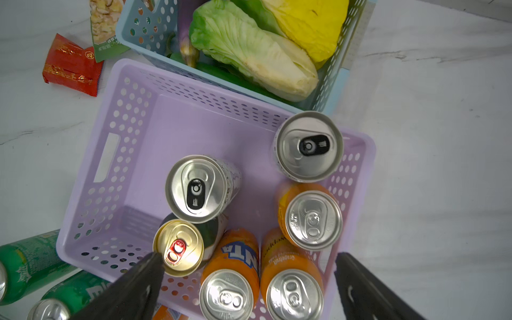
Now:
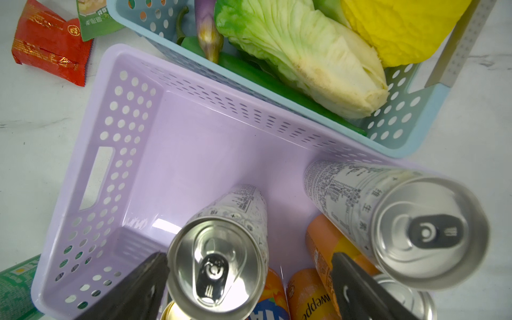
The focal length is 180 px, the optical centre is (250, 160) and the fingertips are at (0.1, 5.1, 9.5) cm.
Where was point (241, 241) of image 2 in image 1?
[211, 169]
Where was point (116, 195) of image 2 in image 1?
[121, 176]
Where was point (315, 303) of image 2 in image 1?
[275, 241]
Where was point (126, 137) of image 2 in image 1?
[129, 128]
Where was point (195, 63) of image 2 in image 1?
[178, 69]
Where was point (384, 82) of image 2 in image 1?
[313, 72]
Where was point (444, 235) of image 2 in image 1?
[319, 146]
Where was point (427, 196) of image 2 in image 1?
[308, 124]
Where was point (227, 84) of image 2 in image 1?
[200, 80]
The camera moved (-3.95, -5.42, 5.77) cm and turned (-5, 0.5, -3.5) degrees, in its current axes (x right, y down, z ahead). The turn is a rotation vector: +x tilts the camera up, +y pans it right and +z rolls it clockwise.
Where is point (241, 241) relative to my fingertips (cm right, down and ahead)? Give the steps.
In image 1: (211, 169)
Lens distortion: small
Without the rotation = (211, 169) rotated by (5, -0.5, 3.5) degrees = (209, 151)
Shift in y = 151 − 241 = -90 px
Pixels from centre = 151 − 160 = -9 px
Depth = (focal length × move down − pixels from centre × move ahead) / shift = (180 × (-5.42) − (-9) × 5.77) / (-90) = (-975.6 − (-51.93)) / (-90) = -923.67 / (-90) = 10.3 cm
Right of the camera ≈ -0.5 cm
Down from the camera ≈ 4.3 cm
From the fingertips = (right, down, depth) − fingertips = (-0.5, 4.3, 10.3) − (0.1, 5.1, 9.5) = (-0.6, -0.8, 0.8) cm
Between the fingers? maybe
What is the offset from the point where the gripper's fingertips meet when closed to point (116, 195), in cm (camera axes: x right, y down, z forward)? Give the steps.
In image 1: (121, 176)
Lens distortion: small
Without the rotation = (121, 176) rotated by (5, -0.5, 3.5) degrees = (119, 152)
Shift in y = 152 − 195 = -43 px
Pixels from centre = 152 − 160 = -8 px
Depth = (focal length × move down − pixels from centre × move ahead) / shift = (180 × (-5.42) − (-8) × 5.77) / (-43) = (-975.6 − (-46.16)) / (-43) = -929.44 / (-43) = 21.6 cm
Right of the camera ≈ -16.1 cm
Down from the camera ≈ 4.0 cm
From the fingertips = (right, down, depth) − fingertips = (-16.1, 4.0, 21.6) − (0.1, 5.1, 9.5) = (-16.2, -1.1, 12.1) cm
Between the fingers? no
